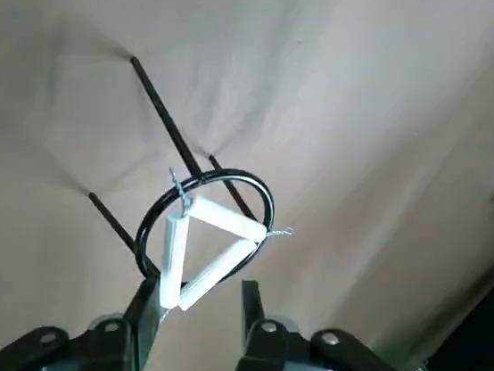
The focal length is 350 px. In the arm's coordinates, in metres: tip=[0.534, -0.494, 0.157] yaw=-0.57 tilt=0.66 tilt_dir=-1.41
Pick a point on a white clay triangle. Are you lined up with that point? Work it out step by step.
White clay triangle: pixel (219, 219)
Where the gripper would land if lowered vertically: (120, 150)
Offset right in the picture ≈ 0.022 m
Offset up in the picture ≈ 0.020 m, after correcting for the viewing angle (in raw pixels, the point is below the landing spot)
Picture right, in the arm's axes = (cos(yaw), sin(yaw)) = (cos(-0.57), sin(-0.57)) = (0.842, -0.540)
Picture up, in the arm's axes = (-sin(yaw), cos(yaw)) = (0.540, 0.842)
Move = offset right × picture right + offset up × picture up = 0.022 × (0.842, -0.540) + 0.020 × (0.540, 0.842) = (0.029, 0.005) m
New position = tip + move = (0.534, -0.494) + (0.029, 0.005) = (0.563, -0.489) m
Length of the move = √(0.029² + 0.005²) = 0.029 m
Lined up (within 0.02 m)? 0.029 ≥ 0.02, so no
